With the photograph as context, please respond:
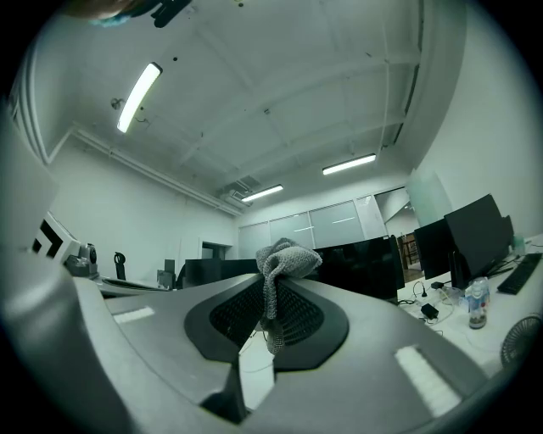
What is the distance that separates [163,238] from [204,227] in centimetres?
114.7

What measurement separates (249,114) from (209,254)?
150.45 inches

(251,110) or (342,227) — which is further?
(342,227)

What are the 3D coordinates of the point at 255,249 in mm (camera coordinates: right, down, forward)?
(-457, 1096, 3689)

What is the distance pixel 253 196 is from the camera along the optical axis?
3256 millimetres

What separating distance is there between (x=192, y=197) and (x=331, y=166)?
356.5 centimetres

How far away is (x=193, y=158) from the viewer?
2.674 meters

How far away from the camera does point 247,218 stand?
4.210 meters

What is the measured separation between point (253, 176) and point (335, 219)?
8.672 feet

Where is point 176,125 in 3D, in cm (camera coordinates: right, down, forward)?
(-174.8, -162.8, 177.7)

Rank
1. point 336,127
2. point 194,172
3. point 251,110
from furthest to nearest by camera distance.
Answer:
1. point 194,172
2. point 336,127
3. point 251,110

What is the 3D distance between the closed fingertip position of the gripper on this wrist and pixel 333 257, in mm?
556

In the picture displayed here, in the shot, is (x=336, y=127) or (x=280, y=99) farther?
(x=336, y=127)

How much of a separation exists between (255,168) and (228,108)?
159.2 centimetres

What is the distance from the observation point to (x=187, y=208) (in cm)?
303.4

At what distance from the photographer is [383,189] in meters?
2.491

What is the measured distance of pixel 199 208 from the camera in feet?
11.031

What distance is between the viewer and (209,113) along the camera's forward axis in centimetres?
175.7

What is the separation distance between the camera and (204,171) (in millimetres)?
3178

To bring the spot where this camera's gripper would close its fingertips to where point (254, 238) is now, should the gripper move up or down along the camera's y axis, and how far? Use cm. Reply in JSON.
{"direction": "down", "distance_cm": 73.6}

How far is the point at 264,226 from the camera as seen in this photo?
3.791 m

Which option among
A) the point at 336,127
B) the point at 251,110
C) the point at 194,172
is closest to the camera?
the point at 251,110

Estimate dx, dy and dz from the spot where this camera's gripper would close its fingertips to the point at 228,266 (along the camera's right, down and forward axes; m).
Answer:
(-0.446, 0.522, 1.160)

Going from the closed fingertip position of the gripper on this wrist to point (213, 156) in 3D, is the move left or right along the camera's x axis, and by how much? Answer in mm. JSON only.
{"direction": "left", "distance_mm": 1353}

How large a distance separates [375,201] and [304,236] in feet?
6.401

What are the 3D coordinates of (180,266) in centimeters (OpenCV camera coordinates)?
(-209.0, 124.3, 246.0)

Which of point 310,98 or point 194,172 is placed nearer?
point 310,98
